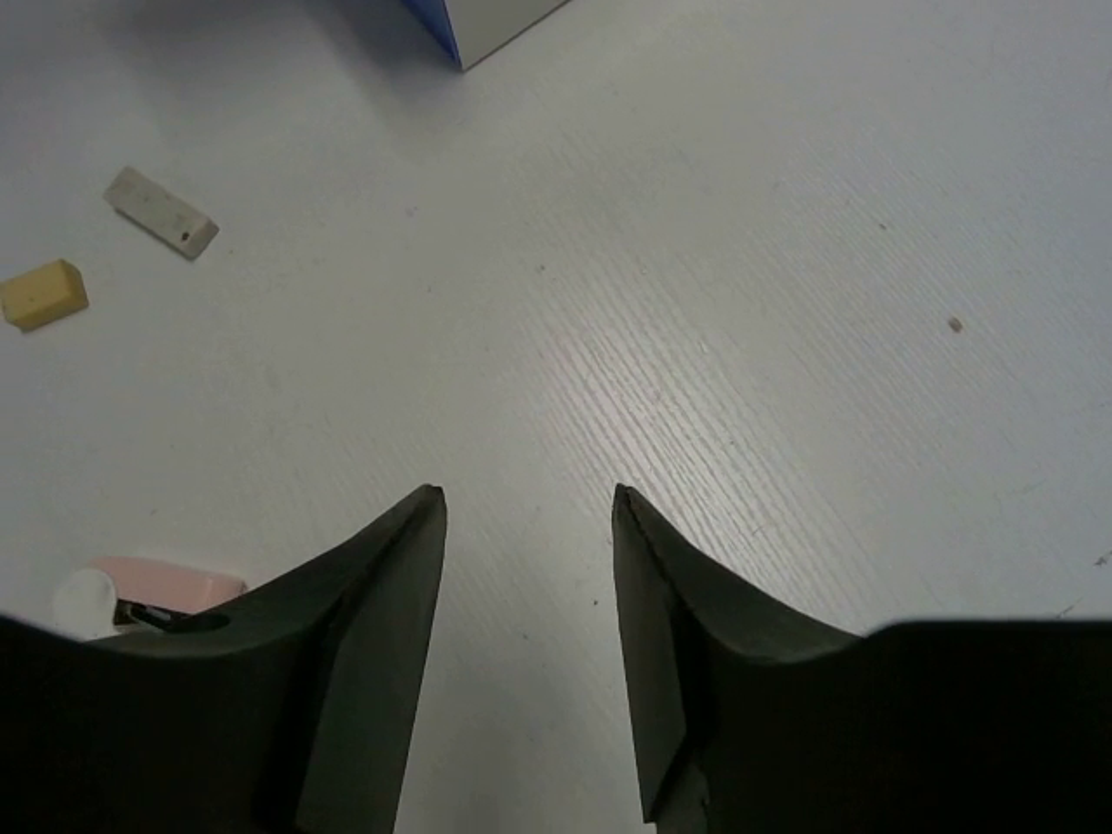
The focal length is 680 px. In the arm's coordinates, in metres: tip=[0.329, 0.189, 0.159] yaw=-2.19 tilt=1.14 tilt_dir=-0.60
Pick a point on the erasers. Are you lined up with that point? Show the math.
Erasers: pixel (44, 296)
Going straight down, the gripper lands at: (557, 552)
Error right in the picture ≈ -0.242 m
Error up in the picture ≈ 0.117 m
Picture right, in the arm's axes = (cos(yaw), sin(yaw)) = (cos(-2.19), sin(-2.19)) = (-0.580, -0.814)
Picture up, in the arm's axes = (-sin(yaw), cos(yaw)) = (0.814, -0.580)
Move = error right × picture right + error up × picture up = -0.242 × (-0.580, -0.814) + 0.117 × (0.814, -0.580) = (0.236, 0.129) m
Goal = tip + move = (0.329, 0.189) + (0.236, 0.129) = (0.565, 0.318) m
Distance to move = √(0.236² + 0.129²) = 0.269 m
Lined up (within 0.02 m)? 0.269 ≥ 0.02, so no
